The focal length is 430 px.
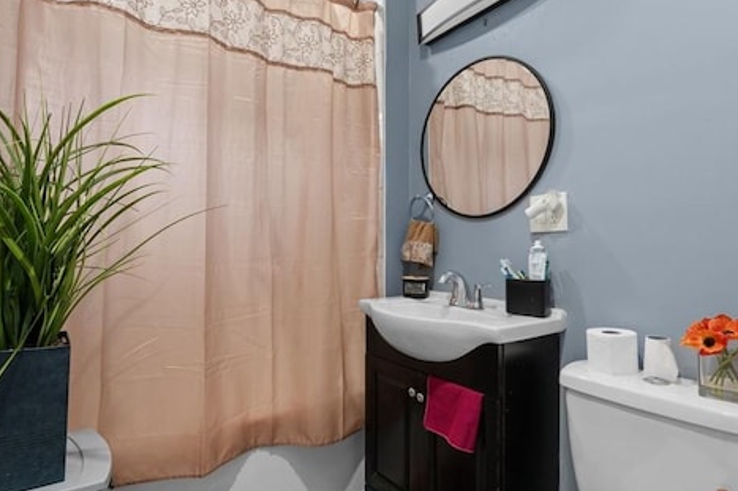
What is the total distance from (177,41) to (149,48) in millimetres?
91

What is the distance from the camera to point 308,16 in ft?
5.51

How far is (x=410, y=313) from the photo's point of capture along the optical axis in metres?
1.47

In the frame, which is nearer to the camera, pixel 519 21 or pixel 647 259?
pixel 647 259

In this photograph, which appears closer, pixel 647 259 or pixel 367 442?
pixel 647 259

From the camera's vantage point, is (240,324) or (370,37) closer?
(240,324)

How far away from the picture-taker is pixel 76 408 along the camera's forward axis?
1174 mm

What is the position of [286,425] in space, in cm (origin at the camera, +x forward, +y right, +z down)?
(160, -31, 68)

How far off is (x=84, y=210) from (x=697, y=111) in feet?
4.60

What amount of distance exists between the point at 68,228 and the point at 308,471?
1343 millimetres

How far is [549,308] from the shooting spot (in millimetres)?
1385

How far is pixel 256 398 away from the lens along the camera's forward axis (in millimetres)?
1538

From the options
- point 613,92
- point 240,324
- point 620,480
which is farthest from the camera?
point 240,324

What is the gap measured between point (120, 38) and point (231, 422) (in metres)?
1.29

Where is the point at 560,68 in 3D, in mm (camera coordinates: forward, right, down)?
(1383, 590, -549)

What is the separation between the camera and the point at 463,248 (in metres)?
1.70

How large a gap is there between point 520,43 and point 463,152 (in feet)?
1.33

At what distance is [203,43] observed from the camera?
1.40 metres

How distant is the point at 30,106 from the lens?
1.14 m

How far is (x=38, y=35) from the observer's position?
1148 millimetres

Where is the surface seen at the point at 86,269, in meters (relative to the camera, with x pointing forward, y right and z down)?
(1.18, -0.80, 0.07)

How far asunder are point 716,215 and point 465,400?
78 centimetres

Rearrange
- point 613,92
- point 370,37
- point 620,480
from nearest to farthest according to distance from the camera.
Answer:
point 620,480
point 613,92
point 370,37
